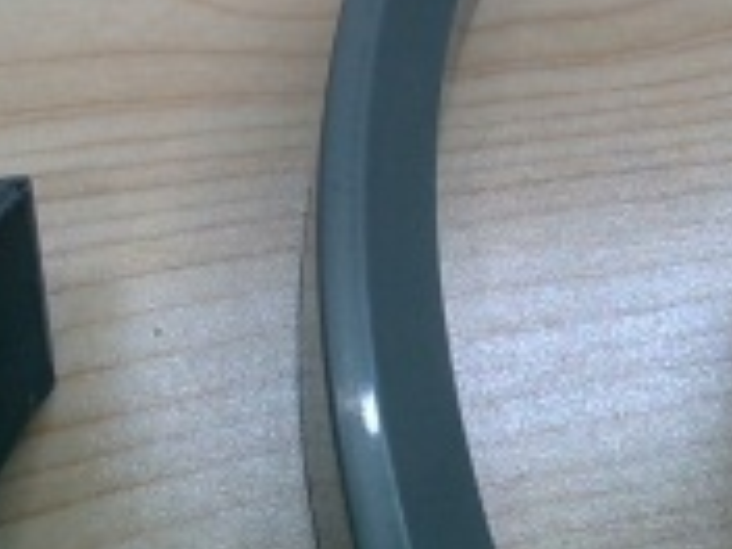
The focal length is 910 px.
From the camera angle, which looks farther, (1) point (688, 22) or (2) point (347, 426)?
(1) point (688, 22)

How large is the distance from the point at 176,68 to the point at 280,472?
5.4 centimetres

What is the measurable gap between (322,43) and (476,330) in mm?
44

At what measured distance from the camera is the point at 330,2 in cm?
12.0

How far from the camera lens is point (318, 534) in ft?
0.301

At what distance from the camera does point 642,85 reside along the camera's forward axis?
11.5cm

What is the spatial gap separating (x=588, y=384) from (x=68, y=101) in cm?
7.3

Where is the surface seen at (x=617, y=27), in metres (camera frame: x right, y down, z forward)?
(0.034, -0.033, 0.119)

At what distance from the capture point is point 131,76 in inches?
4.57

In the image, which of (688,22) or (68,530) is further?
(688,22)

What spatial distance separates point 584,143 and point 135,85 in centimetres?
5.8

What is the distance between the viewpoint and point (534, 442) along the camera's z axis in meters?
0.099

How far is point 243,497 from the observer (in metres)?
0.098

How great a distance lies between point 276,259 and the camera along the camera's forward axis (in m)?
0.107

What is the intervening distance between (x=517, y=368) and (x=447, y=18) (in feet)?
0.129

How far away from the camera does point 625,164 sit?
11.1 cm

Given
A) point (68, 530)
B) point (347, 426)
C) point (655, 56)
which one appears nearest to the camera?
point (347, 426)

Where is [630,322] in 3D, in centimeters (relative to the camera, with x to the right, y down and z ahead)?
(3.0, 0.5, 10.4)

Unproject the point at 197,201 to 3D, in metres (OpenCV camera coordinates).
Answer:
(-0.021, -0.009, 0.110)

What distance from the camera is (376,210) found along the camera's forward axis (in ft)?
0.272

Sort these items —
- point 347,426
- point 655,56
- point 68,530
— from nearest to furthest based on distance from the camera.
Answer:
point 347,426
point 68,530
point 655,56

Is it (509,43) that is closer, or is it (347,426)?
(347,426)
